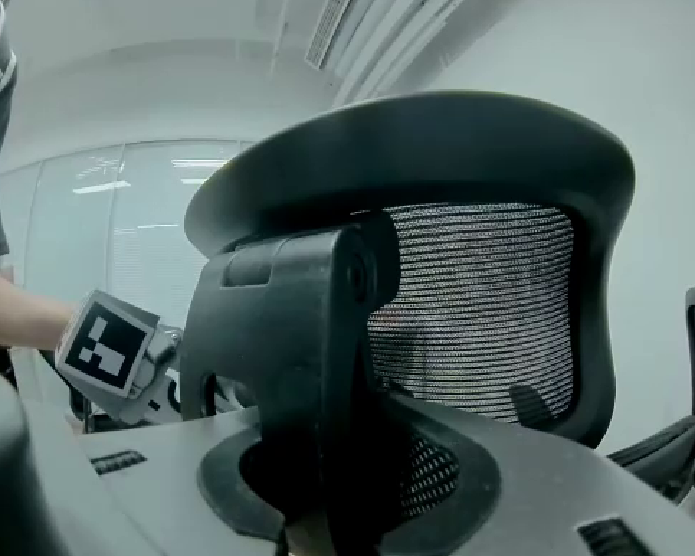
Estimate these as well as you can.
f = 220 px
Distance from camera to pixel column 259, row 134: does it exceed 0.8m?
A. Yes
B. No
A
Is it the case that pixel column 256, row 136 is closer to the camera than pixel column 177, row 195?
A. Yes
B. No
B
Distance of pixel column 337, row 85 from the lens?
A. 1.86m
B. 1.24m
A
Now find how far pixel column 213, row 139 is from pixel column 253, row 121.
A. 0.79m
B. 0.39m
B
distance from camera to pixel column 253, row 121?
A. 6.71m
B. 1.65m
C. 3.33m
B
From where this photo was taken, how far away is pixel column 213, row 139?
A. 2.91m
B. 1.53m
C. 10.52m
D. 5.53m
B
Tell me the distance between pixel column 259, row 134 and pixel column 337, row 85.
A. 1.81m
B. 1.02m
B
